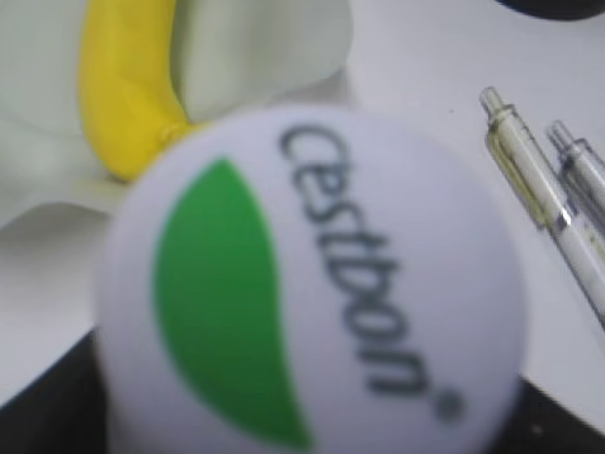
From the wrist camera's view, if the gripper slides right, is it moving toward or away from the yellow banana?
Away from
With x increasing rightward, is the step dx from the yellow banana to the image centre positive?
Yes
